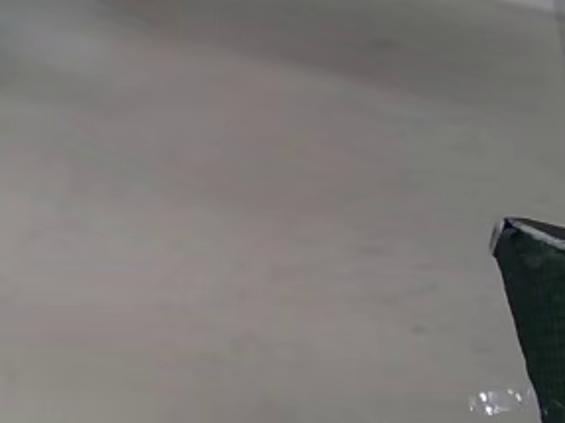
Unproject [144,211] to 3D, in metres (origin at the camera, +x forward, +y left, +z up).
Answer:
(0.206, 0.037, 0.000)

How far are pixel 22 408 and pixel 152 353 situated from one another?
0.031 metres

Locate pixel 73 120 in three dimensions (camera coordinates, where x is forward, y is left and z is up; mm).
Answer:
(232, 63, 28)

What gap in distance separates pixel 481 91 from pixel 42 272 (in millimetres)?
164

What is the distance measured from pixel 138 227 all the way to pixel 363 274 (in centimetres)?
5.8

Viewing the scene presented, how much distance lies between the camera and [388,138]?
248 millimetres

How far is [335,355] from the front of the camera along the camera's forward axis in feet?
0.589

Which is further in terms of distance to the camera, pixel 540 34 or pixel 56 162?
pixel 540 34

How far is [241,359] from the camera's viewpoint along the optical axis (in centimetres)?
17.4

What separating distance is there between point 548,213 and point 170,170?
10.6 cm

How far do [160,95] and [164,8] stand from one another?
0.192ft

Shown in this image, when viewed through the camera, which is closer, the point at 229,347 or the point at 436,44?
the point at 229,347

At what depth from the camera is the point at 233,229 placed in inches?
8.14

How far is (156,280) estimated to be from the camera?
0.189 meters

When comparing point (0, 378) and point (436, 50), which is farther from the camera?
point (436, 50)

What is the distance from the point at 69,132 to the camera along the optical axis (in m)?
0.227

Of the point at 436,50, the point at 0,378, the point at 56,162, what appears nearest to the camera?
the point at 0,378

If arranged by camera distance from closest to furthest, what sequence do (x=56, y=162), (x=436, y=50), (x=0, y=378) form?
(x=0, y=378) → (x=56, y=162) → (x=436, y=50)

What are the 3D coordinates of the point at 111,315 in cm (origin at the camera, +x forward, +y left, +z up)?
(17.8, 4.0, -2.4)

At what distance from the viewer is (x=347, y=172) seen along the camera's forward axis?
0.233 m

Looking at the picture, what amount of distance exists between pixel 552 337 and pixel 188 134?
0.517 ft

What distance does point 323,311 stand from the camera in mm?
189

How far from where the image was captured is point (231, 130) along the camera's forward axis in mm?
239
